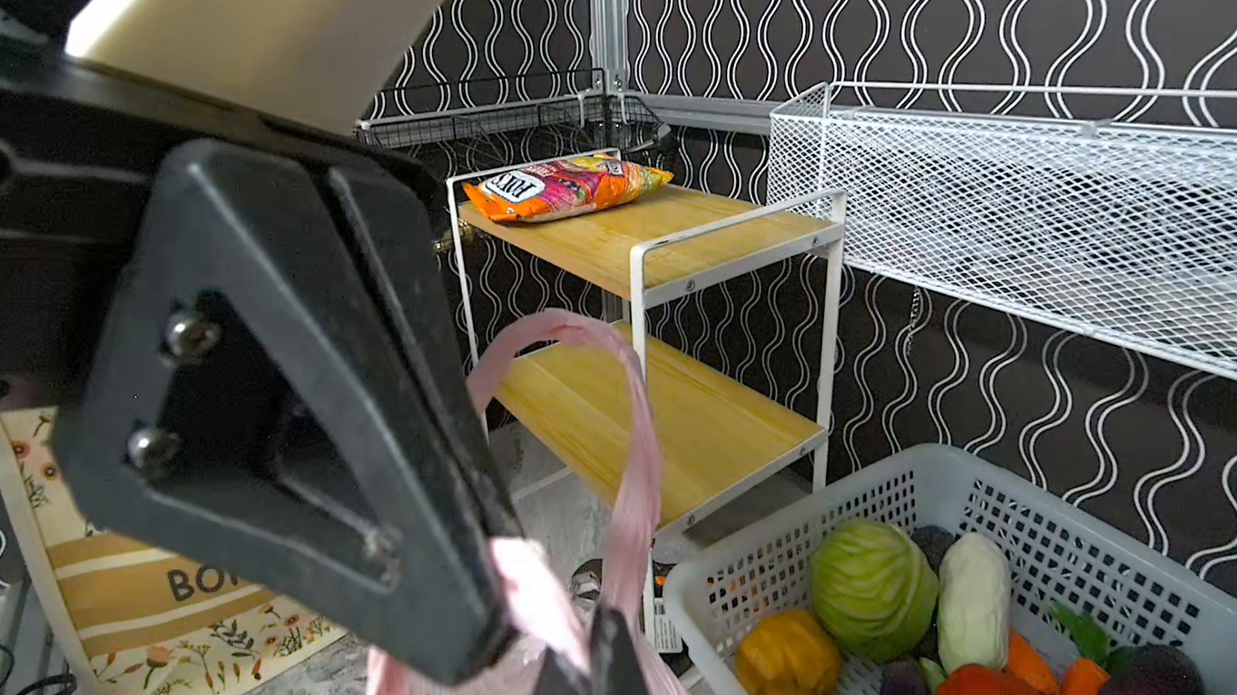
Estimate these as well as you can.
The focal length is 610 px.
| the green fruit physical width (centimeters) | 9 |
| the green fruit distance to camera (centimeters) | 46 |
